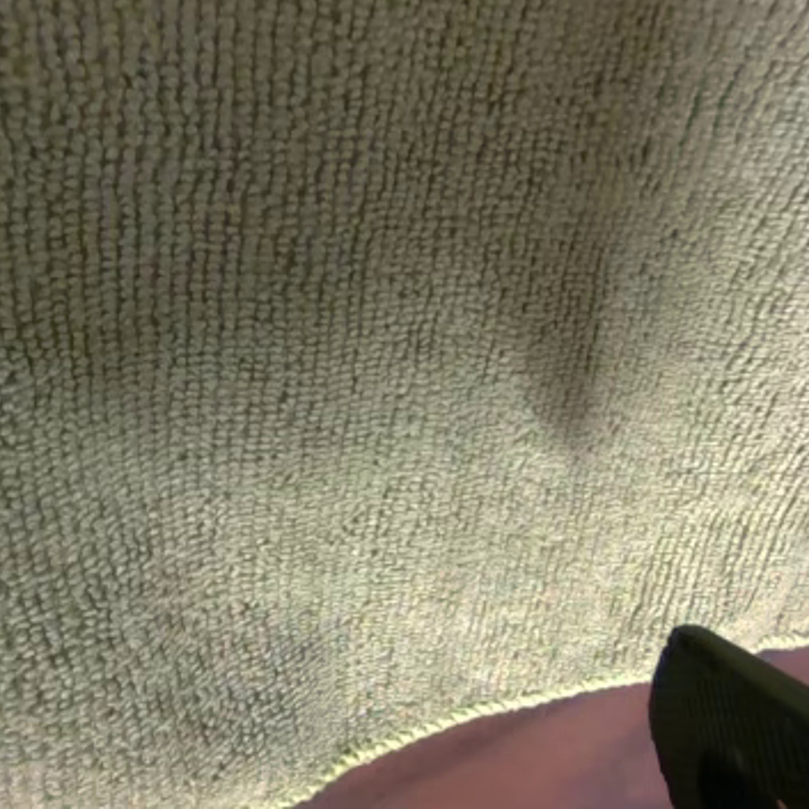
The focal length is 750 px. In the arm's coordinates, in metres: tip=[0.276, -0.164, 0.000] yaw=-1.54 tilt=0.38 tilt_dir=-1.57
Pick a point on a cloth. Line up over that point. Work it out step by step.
Cloth: at (367, 342)
Going straight down, the gripper lands at: (267, 611)
Offset right in the image ≈ 0.013 m
Offset up in the image ≈ 0.039 m
Image right, in the arm's axes = (cos(yaw), sin(yaw)) = (cos(-1.54), sin(-1.54)) = (0.031, -1.000)
Image up, in the arm's axes = (-sin(yaw), cos(yaw)) = (1.000, 0.031)
Move = offset right × image right + offset up × image up = 0.013 × (0.031, -1.000) + 0.039 × (1.000, 0.031) = (0.039, -0.012) m
Goal = tip + move = (0.276, -0.164) + (0.039, -0.012) = (0.315, -0.176) m
Distance to move = √(0.039² + (-0.012)²) = 0.041 m
Lined up already (within 0.02 m)? 0.041 ≥ 0.02, so no
